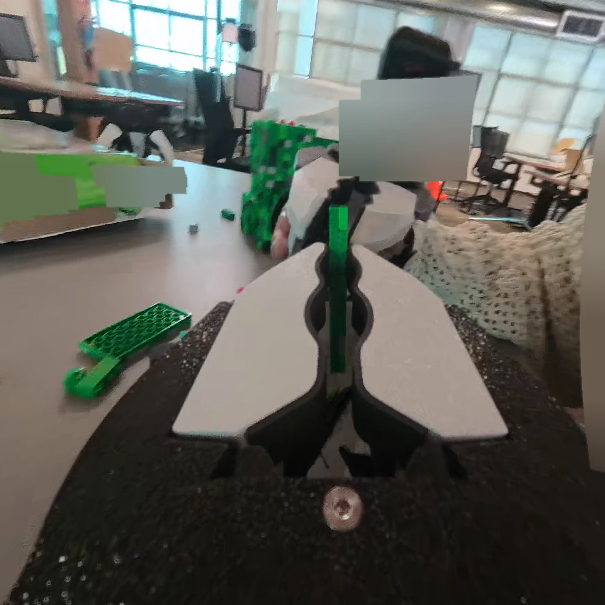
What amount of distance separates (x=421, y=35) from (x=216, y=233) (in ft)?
1.076

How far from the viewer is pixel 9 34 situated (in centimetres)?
272.8

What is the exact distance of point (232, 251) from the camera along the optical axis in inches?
16.11

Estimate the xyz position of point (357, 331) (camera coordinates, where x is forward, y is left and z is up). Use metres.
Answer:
(0.108, -0.018, -0.008)

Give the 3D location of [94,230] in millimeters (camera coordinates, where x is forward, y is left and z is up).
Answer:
(412, 233, 87)

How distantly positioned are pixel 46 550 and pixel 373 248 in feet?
0.437

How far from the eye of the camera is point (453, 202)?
4217mm

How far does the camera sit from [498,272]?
30.2 cm

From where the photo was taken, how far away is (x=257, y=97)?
103.84 inches

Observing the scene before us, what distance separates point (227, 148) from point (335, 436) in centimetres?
229.8

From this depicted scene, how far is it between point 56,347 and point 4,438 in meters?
0.070

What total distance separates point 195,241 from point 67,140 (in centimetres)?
24.1

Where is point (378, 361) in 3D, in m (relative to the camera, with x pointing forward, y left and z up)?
(0.078, -0.018, -0.013)

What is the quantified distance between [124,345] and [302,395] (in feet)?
0.663

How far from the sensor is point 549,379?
0.300m

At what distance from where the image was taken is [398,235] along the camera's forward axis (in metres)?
0.164

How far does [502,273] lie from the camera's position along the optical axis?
30.0cm

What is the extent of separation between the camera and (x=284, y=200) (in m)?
0.414
